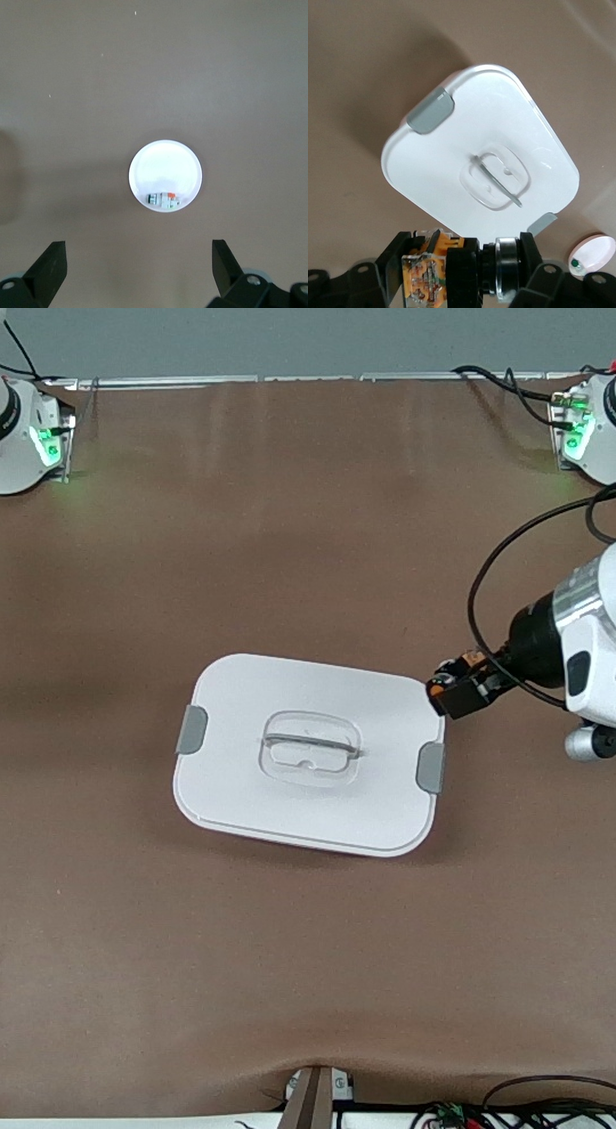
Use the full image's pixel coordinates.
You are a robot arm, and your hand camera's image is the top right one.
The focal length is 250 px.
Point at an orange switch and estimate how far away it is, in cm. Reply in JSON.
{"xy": [430, 276], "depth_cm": 13.0}
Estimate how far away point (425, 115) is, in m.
0.319
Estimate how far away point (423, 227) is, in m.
0.596
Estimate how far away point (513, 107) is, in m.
0.353
